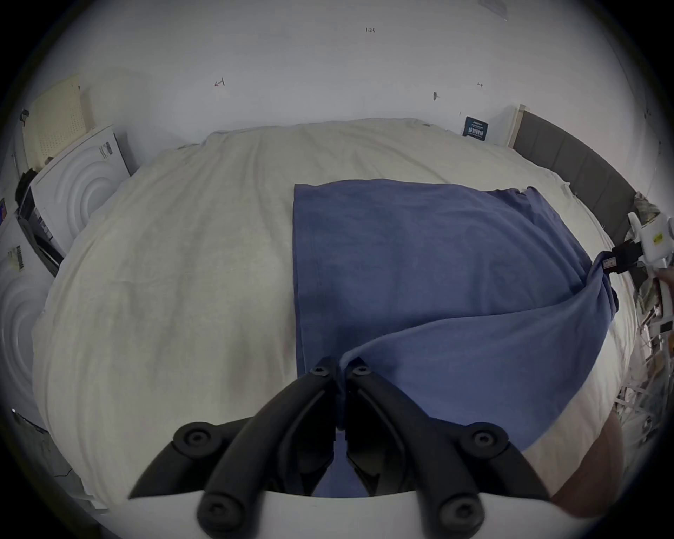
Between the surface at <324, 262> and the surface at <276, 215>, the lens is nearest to the surface at <324, 262>.
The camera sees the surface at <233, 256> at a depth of 18.9 centimeters.
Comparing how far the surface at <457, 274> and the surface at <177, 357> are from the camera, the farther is the surface at <457, 274>.
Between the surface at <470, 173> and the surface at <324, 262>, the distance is 42.4 centimeters.
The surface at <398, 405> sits 6.1 centimeters from the camera.
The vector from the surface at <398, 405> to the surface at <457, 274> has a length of 15.0 centimeters.
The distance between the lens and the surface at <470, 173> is 35.9 centimeters.
